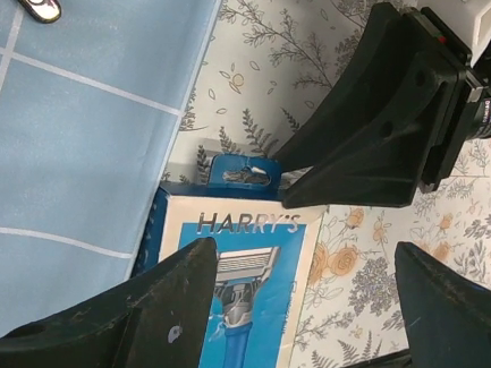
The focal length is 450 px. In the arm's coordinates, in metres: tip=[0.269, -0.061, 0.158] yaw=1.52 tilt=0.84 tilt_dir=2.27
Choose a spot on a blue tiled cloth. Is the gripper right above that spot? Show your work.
Blue tiled cloth: pixel (69, 104)
Where the gripper would land: (161, 169)
Offset right in the picture ≈ -0.037 m
Offset up in the picture ≈ 0.036 m
Picture right, in the arm's axes = (cos(yaw), sin(yaw)) = (cos(1.52), sin(1.52)) = (0.051, 0.999)
Picture up, in the arm's axes = (-sin(yaw), cos(yaw)) = (-0.999, 0.051)
Move = offset right · picture right + offset up · picture up = -0.037 · (0.051, 0.999) + 0.036 · (-0.999, 0.051) = (-0.038, -0.035) m
New position = tip + move = (0.269, -0.061) + (-0.038, -0.035) = (0.231, -0.096) m
Distance to move = √((-0.038)² + (-0.035)²) = 0.052 m
Lined up (within 0.02 m)? 0.052 ≥ 0.02, so no
